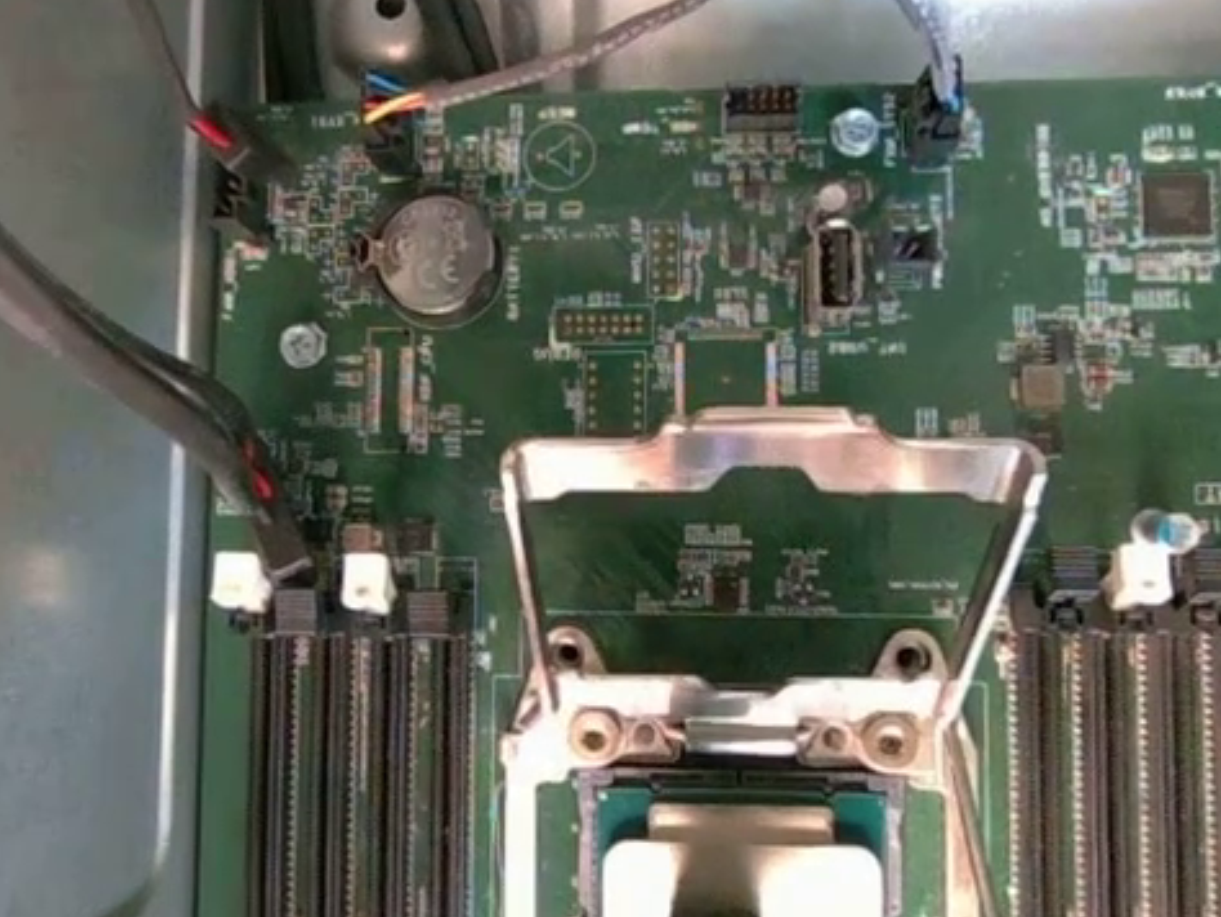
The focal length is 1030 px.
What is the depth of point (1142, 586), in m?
0.15
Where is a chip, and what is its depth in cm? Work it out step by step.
Location: (1173, 194)
Edge pixels: (1142, 204), (1211, 204)
Span in the image = 1211 - 1142 = 69 px
Physical span ≈ 1.1 cm
Distance = focal length · physical span / span in the image = 1030 · 1.1 / 69 = 16.4 cm
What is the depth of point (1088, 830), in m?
0.16
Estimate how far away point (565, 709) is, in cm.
16.4
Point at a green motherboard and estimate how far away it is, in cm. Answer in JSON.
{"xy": [1093, 289], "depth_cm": 16.7}
